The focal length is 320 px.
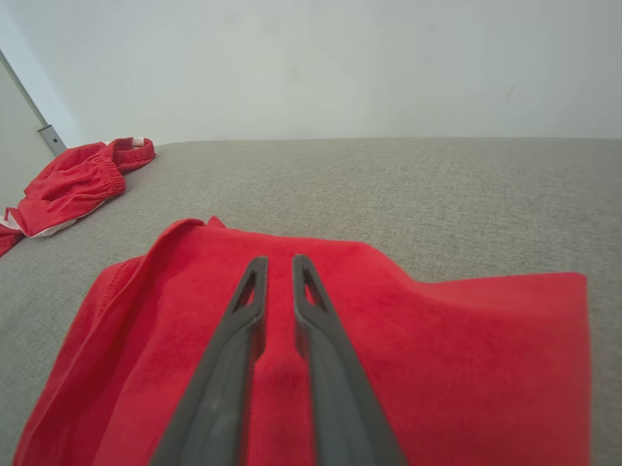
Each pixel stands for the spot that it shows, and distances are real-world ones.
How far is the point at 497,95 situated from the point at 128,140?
0.51 meters

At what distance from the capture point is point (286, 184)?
28.9 cm

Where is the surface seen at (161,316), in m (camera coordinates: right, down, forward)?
(-0.063, 0.035, 0.131)

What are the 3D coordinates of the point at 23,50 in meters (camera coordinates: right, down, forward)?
(-0.791, -0.506, 0.789)

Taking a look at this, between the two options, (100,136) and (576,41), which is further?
(100,136)

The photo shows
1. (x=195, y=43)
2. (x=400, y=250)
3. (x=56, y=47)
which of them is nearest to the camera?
(x=400, y=250)

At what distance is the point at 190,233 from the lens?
164mm

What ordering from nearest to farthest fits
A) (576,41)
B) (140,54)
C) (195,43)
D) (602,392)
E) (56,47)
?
(602,392) → (576,41) → (195,43) → (140,54) → (56,47)

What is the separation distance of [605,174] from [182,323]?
0.940 feet

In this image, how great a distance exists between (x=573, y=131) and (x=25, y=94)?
122.8cm

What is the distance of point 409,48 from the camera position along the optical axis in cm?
42.4

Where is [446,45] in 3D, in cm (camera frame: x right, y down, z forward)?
(17.1, -23.8, 40.5)

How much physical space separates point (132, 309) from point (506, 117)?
482 millimetres

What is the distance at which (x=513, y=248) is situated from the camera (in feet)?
0.59

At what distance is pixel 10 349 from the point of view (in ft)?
0.70

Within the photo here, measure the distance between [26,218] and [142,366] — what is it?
0.32 m

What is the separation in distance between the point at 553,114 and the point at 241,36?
469 mm

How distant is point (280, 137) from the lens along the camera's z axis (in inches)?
23.83

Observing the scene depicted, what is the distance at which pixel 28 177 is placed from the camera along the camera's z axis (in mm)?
846

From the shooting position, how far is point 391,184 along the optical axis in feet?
0.84

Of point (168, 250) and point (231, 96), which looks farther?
point (231, 96)

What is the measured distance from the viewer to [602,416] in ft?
0.38

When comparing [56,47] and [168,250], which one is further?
[56,47]
